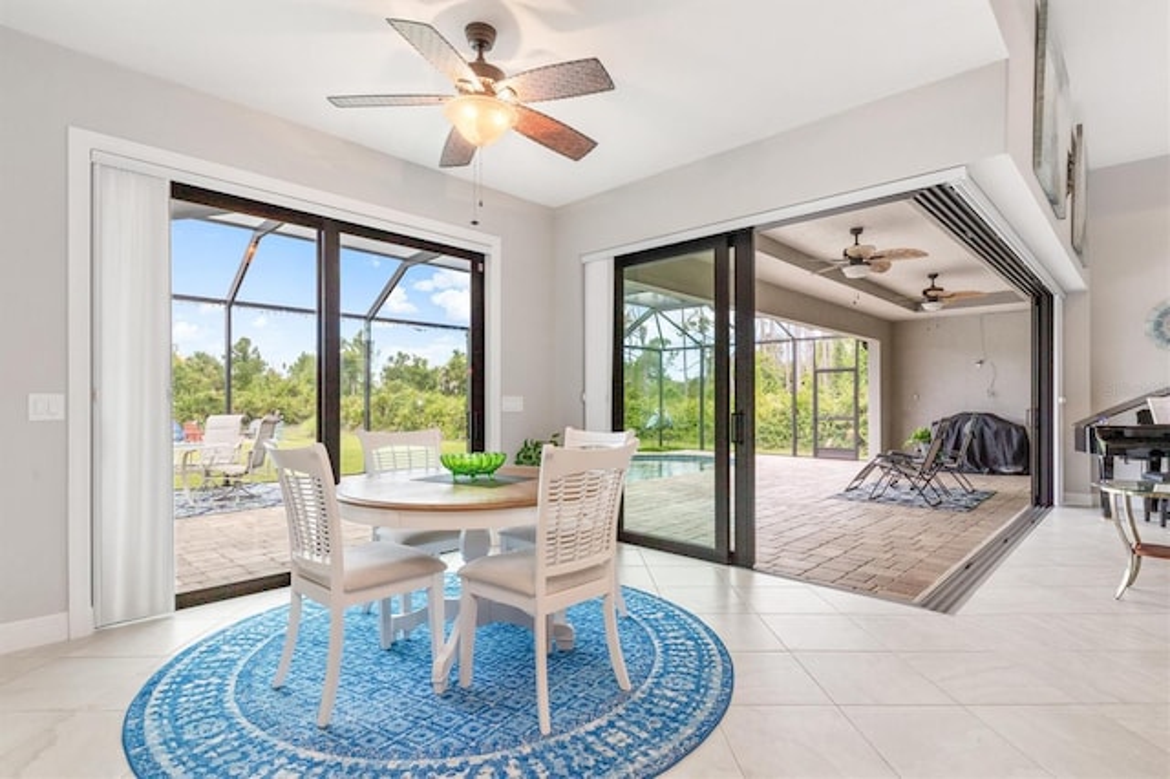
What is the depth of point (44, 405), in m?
2.688
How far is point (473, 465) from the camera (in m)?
2.672
